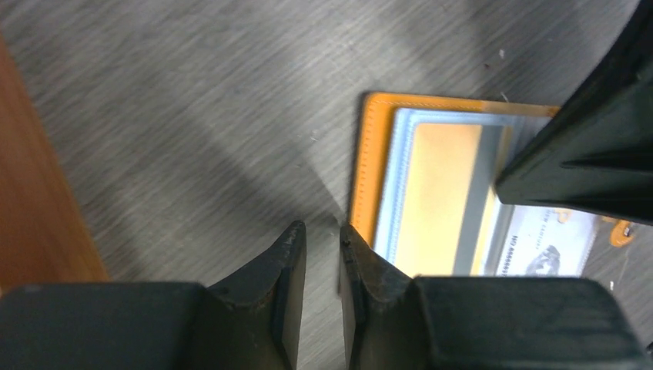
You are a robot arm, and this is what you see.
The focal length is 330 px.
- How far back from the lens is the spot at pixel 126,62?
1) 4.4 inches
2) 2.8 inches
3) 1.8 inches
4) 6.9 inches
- 1)
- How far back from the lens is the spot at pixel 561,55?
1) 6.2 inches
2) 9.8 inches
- 1)
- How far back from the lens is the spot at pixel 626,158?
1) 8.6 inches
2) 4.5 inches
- 2)
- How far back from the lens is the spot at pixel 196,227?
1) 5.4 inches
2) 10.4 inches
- 1)
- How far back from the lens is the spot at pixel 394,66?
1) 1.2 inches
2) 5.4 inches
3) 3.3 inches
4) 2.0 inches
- 2)
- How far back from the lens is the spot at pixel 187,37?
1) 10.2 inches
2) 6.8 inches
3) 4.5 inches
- 3)
